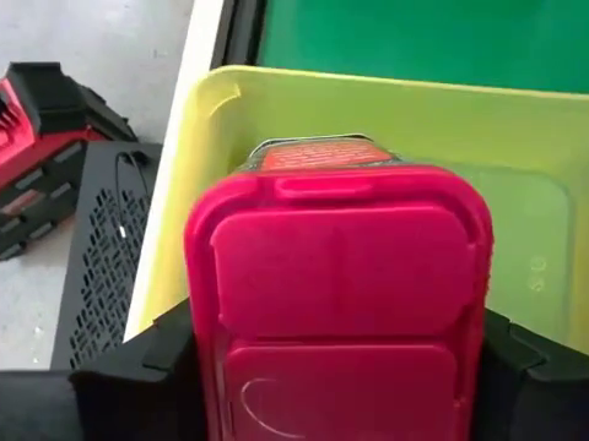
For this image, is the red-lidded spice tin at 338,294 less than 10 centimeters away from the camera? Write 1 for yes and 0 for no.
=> 1
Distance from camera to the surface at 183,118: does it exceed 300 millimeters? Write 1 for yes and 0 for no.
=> 0
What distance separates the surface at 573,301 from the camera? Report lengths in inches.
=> 7 inches
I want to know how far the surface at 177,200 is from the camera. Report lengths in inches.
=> 6 inches
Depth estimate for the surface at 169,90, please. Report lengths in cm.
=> 120 centimeters
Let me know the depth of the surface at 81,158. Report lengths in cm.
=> 92 centimeters
